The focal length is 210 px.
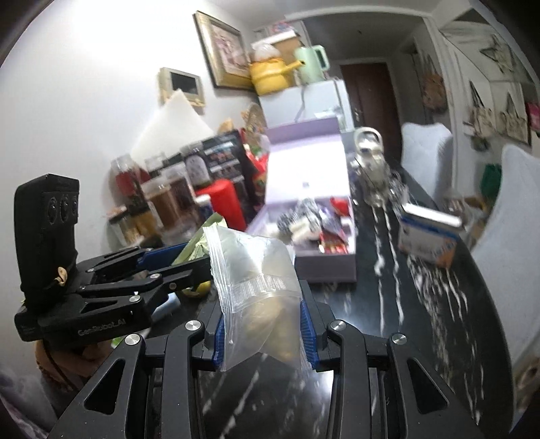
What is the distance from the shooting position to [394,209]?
470mm

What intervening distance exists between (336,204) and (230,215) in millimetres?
250

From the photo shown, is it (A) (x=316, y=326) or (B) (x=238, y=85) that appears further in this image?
(B) (x=238, y=85)

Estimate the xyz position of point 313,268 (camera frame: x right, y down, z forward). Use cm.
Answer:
(7.7, 6.3, 33.1)

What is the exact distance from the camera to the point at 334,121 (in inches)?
20.05

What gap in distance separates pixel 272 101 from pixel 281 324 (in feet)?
4.052

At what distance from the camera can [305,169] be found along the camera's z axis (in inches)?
21.07

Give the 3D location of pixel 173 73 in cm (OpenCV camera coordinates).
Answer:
(-33.0, -56.0, 52.9)

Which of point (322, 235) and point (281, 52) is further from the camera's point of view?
point (281, 52)

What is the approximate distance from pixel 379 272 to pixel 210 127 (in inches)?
32.17

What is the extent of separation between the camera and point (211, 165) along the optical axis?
0.543 m

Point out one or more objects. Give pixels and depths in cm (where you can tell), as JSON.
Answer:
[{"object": "blue-and-white carton", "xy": [429, 236], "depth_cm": 27.3}, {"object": "glass kettle", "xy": [370, 159]}, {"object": "clear zip bag", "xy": [257, 280]}]

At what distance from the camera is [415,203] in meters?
0.466

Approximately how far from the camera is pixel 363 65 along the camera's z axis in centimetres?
252.2

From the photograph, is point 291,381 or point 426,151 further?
point 426,151

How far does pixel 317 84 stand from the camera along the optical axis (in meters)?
0.914

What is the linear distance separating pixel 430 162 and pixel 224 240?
2.441 ft

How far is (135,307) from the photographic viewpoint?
86 mm
